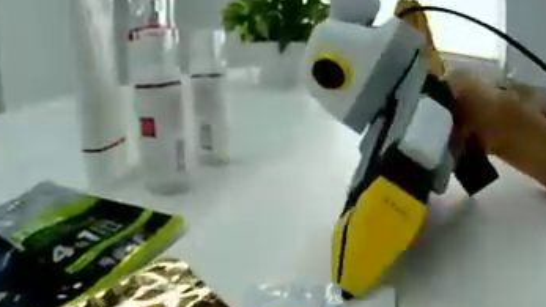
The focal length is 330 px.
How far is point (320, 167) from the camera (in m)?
0.298
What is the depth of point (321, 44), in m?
0.199
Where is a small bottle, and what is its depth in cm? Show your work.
Pixel: (158, 93)
Edges: (133, 94), (182, 89)
Size in the image = sqrt((182 - 133)^2 + (94 - 89)^2) = 49 px
Physical size ≈ 3.5 cm
Distance = focal length * physical size / size in the image = 330 * 3.5 / 49 = 23.6 cm
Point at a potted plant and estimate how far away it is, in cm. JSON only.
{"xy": [277, 16], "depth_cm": 87.4}
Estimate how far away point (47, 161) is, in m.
0.333
